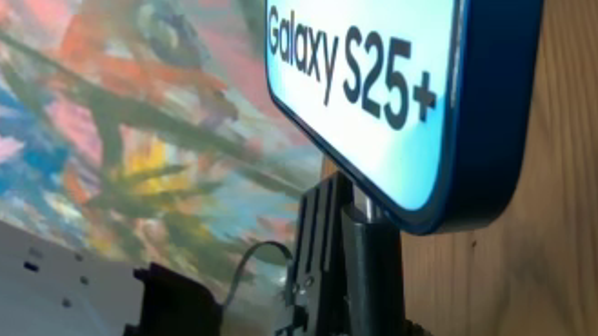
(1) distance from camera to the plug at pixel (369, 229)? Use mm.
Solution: 85
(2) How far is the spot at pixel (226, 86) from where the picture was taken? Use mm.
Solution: 1023
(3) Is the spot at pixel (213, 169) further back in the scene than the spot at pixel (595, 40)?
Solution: Yes.
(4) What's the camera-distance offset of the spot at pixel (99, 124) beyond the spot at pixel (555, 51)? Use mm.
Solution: 760
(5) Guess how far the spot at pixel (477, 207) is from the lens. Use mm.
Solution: 54
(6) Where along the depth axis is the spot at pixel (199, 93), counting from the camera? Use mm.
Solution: 1046
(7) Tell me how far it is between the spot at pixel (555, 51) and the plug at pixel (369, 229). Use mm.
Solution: 367
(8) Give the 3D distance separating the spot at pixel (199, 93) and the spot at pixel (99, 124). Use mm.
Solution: 235
